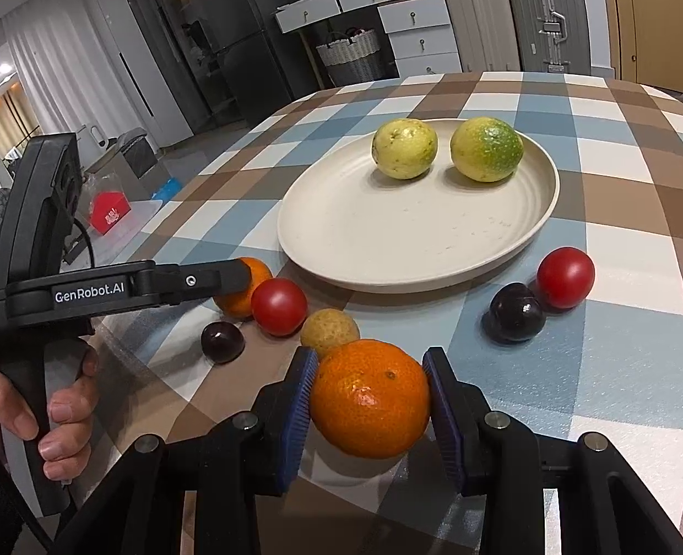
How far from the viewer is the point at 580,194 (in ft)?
0.633

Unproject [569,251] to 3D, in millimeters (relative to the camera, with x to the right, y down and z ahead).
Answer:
(109, -12, 136)

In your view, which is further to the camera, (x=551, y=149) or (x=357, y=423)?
(x=551, y=149)

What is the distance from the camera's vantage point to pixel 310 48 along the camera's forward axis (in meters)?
1.751

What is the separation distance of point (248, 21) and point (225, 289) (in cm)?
218.8

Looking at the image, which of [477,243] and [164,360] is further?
[164,360]

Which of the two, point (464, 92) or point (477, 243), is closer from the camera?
point (477, 243)

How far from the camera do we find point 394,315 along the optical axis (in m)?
0.182

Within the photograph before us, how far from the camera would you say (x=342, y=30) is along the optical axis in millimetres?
1859

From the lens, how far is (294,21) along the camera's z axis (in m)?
1.504

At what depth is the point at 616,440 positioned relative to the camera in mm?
93

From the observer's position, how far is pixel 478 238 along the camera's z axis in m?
0.194

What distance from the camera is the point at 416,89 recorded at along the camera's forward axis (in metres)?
0.445

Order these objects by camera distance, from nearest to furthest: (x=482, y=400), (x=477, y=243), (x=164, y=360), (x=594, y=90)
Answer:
(x=482, y=400)
(x=477, y=243)
(x=164, y=360)
(x=594, y=90)

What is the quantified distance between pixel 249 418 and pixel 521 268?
0.161 metres

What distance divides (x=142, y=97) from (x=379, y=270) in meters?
3.600

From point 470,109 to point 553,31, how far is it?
52.48 inches

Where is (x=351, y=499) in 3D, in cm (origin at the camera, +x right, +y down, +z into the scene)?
(0.2, 9.4, 12.1)

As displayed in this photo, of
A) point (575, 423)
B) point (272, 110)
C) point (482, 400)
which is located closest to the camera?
point (482, 400)

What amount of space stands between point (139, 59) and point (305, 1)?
1956 mm

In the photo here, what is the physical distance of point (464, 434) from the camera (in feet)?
0.234

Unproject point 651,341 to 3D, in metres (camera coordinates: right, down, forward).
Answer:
(0.150, 0.032, 0.111)

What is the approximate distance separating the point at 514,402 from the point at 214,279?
0.525 feet
